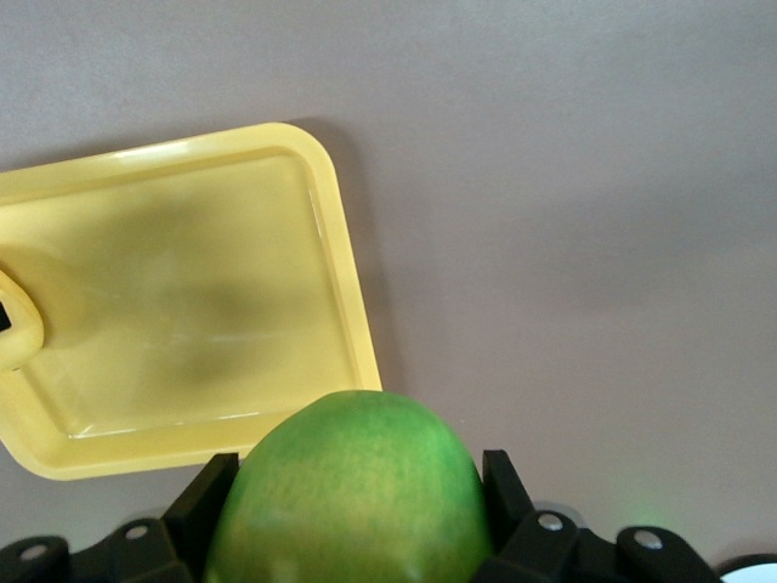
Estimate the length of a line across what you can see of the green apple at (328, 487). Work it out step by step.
Physical size: about 6.4 cm
Edges: (233, 487), (480, 487)
Size in the image = 480 - 233 = 247 px
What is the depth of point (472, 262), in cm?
35.9
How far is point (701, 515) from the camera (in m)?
0.483
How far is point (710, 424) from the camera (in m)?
0.429
